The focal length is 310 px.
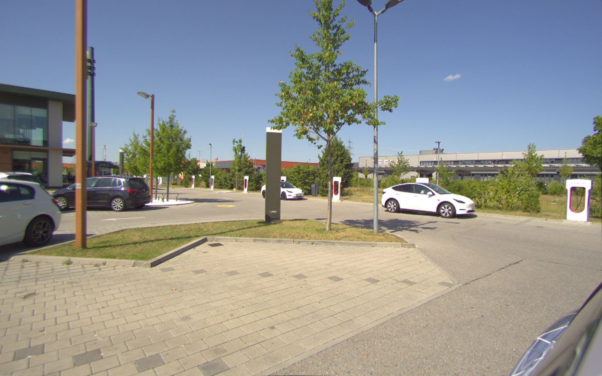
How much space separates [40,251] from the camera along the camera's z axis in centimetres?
604

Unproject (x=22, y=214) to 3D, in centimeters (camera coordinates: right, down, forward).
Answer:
(-558, 58, 633)

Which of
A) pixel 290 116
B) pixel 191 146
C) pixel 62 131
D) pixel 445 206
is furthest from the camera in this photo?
pixel 62 131

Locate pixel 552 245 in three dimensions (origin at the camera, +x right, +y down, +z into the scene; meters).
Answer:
(6.36, 1.47, 7.76)

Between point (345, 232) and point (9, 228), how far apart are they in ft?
24.3

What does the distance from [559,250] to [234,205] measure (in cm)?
1412

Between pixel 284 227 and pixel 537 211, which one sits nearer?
pixel 284 227

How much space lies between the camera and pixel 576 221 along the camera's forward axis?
13.0 metres

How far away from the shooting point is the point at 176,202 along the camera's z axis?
17.6m

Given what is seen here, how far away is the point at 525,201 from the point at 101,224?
64.4 feet

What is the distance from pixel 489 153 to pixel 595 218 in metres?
67.1

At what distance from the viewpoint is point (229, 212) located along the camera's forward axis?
45.0 feet

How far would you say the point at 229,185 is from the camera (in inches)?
1688

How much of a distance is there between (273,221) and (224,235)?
2.43 metres

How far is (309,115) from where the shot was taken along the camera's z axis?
7.46 meters

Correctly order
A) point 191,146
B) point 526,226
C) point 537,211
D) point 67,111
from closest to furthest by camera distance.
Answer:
point 526,226 < point 537,211 < point 191,146 < point 67,111

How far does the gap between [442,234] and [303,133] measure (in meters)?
4.98

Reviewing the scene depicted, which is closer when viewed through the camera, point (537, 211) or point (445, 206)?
point (445, 206)

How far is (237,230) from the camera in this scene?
8.86 metres

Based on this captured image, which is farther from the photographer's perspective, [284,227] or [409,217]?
[409,217]

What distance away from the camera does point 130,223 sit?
1020 cm

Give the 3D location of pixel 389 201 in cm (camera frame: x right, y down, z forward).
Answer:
(504, 88, 1694)

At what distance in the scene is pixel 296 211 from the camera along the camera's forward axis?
1483 centimetres
